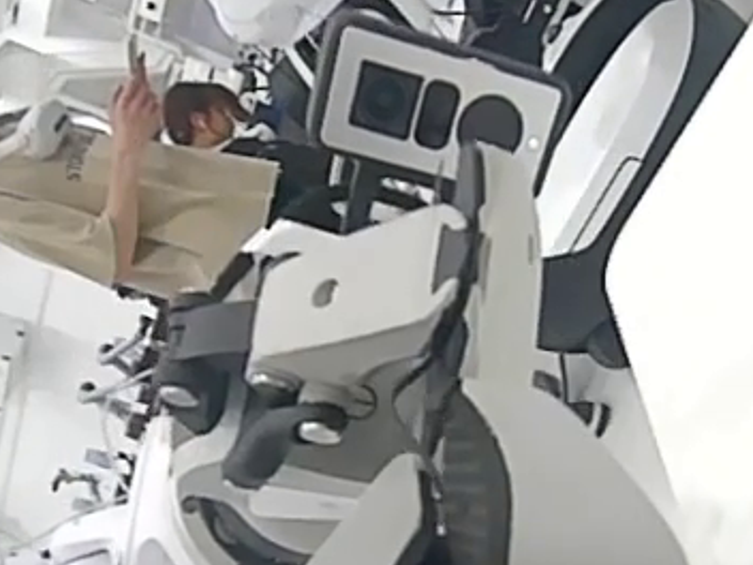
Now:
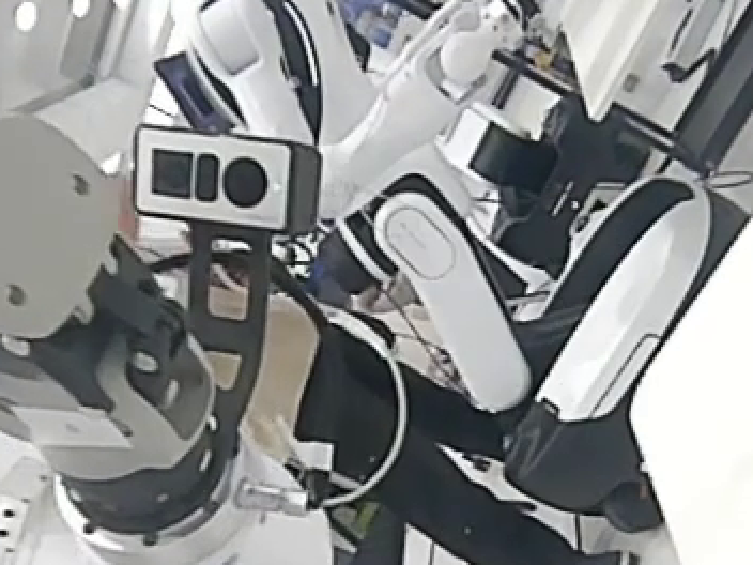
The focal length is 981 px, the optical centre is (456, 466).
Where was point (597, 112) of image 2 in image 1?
out of view
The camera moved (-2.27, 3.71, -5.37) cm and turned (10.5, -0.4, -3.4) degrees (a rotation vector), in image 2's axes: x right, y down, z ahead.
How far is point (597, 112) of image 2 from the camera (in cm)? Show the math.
In image 1: out of view, so can't triangulate
Estimated depth: about 152.4 cm
